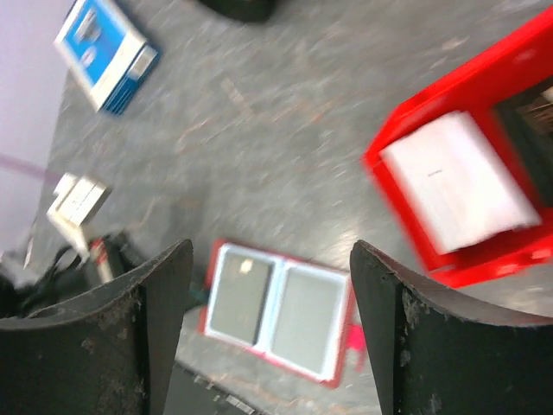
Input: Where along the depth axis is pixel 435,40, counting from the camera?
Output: 11.4 inches
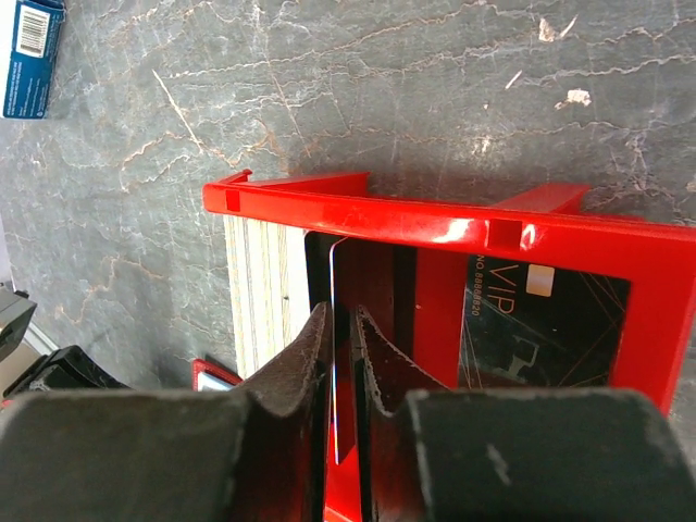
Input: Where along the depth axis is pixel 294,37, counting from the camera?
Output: 8.2 inches
